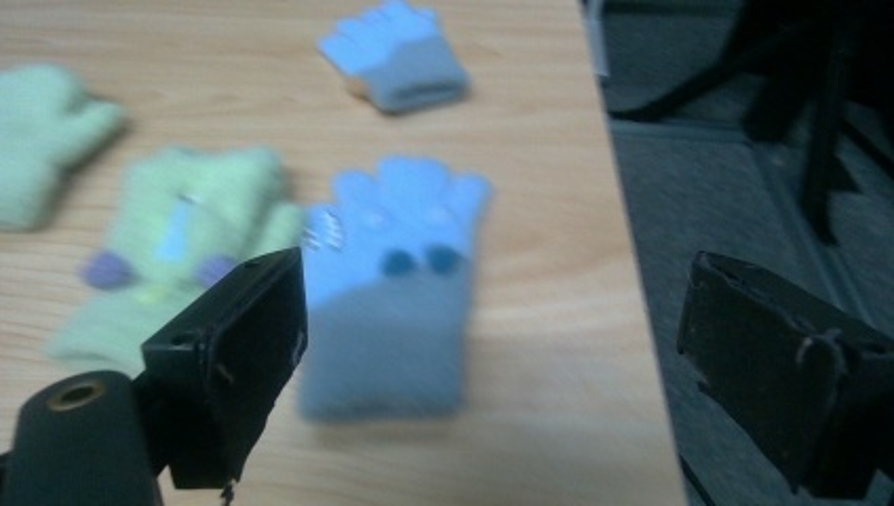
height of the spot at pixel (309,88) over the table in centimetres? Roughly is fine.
0

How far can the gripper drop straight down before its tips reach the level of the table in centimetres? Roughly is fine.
7

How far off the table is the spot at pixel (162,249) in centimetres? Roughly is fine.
2

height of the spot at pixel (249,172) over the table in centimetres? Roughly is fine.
3

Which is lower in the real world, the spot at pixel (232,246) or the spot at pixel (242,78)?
spot at pixel (242,78)

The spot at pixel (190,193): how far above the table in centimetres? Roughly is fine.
3

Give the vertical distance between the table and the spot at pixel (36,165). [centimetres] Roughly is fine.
2

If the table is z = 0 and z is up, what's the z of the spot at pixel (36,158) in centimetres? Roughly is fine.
2

